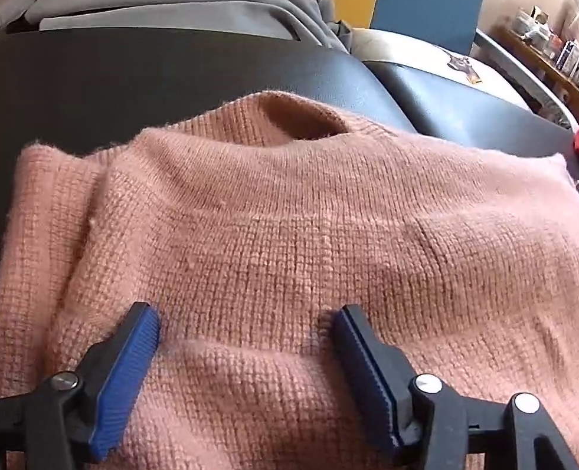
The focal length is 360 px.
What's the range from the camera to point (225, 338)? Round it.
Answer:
4 inches
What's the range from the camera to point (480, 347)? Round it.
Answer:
5 inches
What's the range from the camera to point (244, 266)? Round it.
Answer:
5 inches
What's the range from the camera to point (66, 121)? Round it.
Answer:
7 inches
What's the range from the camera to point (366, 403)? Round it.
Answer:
3 inches
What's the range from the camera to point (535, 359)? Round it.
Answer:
4 inches
